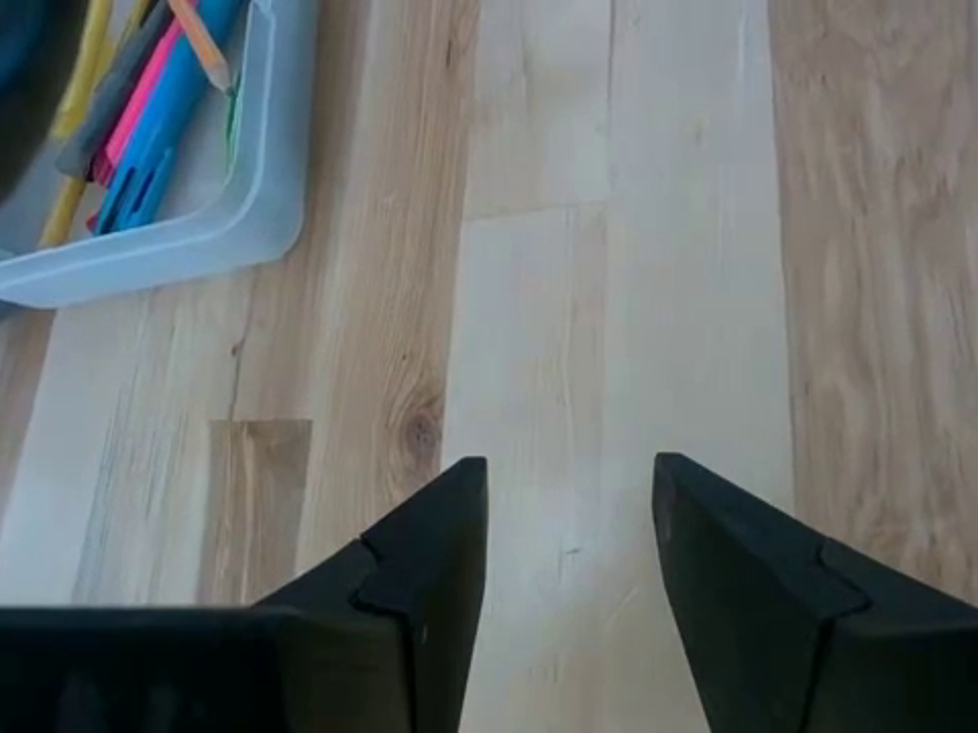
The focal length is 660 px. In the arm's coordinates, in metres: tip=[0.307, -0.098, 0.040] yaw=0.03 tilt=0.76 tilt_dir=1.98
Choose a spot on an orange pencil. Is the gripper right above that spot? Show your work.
Orange pencil: at (208, 51)
Spot straight below the gripper: (631, 523)
Offset right in the image ≈ -0.134 m
Offset up in the image ≈ 0.165 m
Image right, in the arm's axes = (cos(yaw), sin(yaw)) = (cos(0.03), sin(0.03)) = (1.000, 0.030)
Image up, in the arm's axes = (-sin(yaw), cos(yaw)) = (-0.030, 1.000)
Move = offset right * image right + offset up * image up = -0.134 * (1.000, 0.030) + 0.165 * (-0.030, 1.000) = (-0.139, 0.161) m
Goal = tip + move = (0.307, -0.098) + (-0.139, 0.161) = (0.168, 0.063) m
Length of the move = sqrt((-0.139)^2 + 0.161^2) = 0.213 m
Lined up (within 0.02 m)? 0.213 >= 0.02, so no
